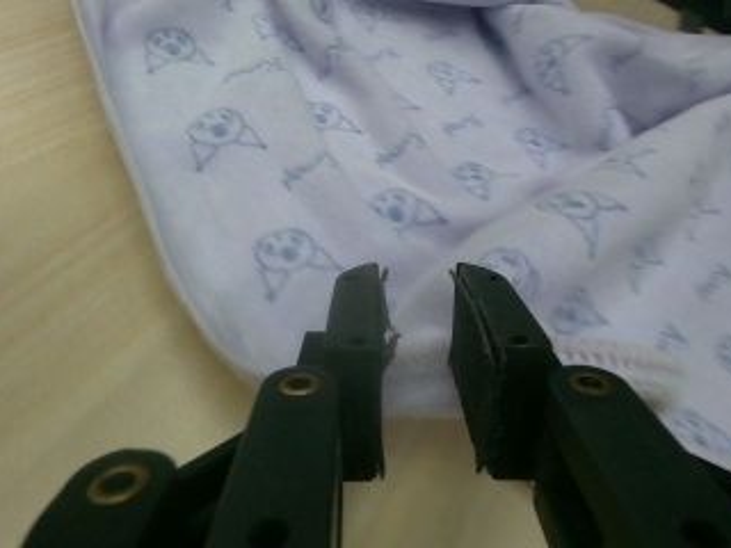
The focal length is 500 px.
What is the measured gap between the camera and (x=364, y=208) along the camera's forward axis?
17.1 cm

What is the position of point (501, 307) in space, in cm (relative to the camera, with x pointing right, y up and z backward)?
(2.4, -0.6, -8.7)

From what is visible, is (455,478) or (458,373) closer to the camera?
(458,373)

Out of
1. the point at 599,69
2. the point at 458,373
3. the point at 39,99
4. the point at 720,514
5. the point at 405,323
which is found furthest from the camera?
the point at 599,69

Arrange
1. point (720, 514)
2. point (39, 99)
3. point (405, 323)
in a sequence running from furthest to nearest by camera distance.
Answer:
point (39, 99) > point (405, 323) > point (720, 514)

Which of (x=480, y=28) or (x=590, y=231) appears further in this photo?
(x=480, y=28)

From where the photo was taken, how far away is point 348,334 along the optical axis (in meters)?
0.080

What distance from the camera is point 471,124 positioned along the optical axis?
0.744 ft

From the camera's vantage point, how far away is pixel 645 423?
0.200 feet

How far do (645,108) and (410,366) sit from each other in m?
0.210

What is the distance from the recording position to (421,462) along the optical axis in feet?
0.499

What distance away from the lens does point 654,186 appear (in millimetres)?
202

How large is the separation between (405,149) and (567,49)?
4.42 inches

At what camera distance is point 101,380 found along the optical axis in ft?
0.455

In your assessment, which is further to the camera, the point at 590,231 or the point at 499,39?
the point at 499,39

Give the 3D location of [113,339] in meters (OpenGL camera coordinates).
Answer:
(-0.074, -0.019, -0.146)

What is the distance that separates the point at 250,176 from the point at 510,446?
11.9 cm

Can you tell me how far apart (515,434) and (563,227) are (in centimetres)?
11.3

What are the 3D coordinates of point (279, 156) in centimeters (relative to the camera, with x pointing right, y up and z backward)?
(-2.9, 4.0, -16.8)

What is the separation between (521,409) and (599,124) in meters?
0.204

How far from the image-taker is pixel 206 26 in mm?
189

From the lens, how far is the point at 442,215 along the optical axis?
182 mm

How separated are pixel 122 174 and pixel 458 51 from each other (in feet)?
0.565
